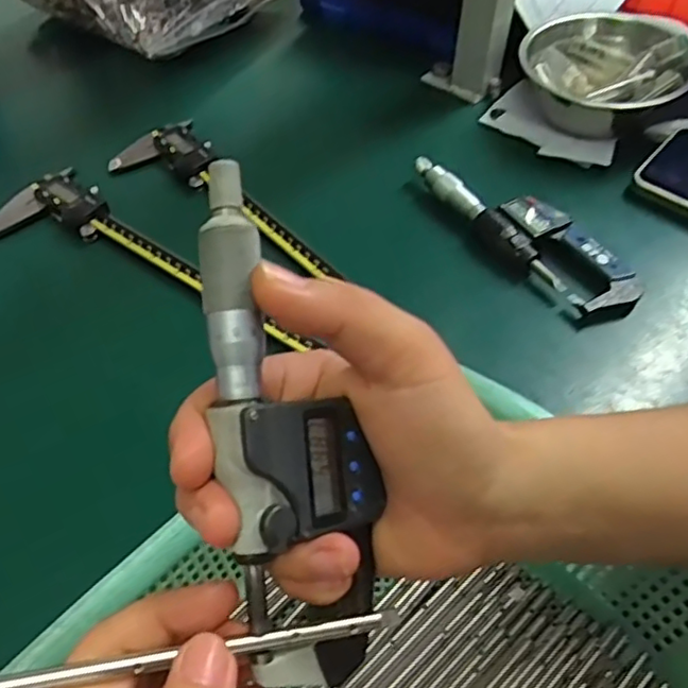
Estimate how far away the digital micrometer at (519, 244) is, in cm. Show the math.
Opposite edges: (422, 157), (623, 315)
Actual span ≈ 17.7 cm
Span in pixels = √((623 − 422)² + (315 − 157)²) = 256 px
Focal length ≈ 660 px
Distance = focal length × actual span ÷ span in pixels = 660 × 17.7 ÷ 256 = 45.6 cm
